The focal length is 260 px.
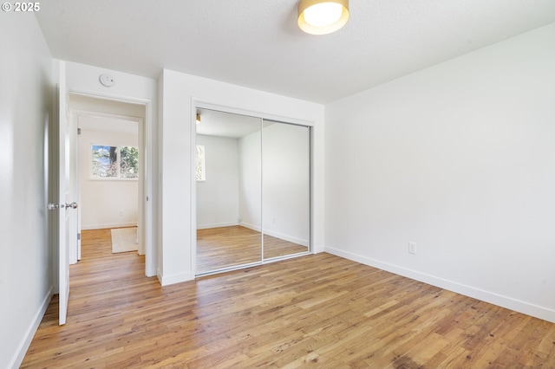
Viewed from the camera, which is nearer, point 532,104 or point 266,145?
point 532,104

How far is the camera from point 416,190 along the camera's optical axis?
9.77 ft

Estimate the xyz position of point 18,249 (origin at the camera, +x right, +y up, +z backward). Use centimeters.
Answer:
(-166, -42, -164)

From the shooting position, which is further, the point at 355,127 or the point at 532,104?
the point at 355,127

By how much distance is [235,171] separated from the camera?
3656 mm

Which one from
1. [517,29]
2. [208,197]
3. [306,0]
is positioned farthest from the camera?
[208,197]

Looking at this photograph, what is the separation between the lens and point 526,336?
190 centimetres

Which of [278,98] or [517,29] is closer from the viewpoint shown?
[517,29]

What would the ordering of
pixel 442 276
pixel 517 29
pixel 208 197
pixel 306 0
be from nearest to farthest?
pixel 306 0
pixel 517 29
pixel 442 276
pixel 208 197

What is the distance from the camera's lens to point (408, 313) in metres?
2.23

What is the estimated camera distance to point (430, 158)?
9.34ft

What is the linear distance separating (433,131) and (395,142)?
44 cm

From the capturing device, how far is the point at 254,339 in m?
1.85

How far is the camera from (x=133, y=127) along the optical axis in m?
6.00

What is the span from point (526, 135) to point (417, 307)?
70.1 inches

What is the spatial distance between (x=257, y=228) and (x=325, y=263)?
42.9 inches

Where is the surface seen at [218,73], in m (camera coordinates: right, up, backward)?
(-0.68, 1.30, -2.97)

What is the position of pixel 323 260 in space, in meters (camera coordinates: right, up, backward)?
(0.67, -1.12, -3.77)

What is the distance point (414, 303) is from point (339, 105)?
284 cm

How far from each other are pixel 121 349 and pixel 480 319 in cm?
279

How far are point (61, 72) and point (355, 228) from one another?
11.9 feet

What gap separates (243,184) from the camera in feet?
12.2

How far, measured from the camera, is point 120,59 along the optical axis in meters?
2.62
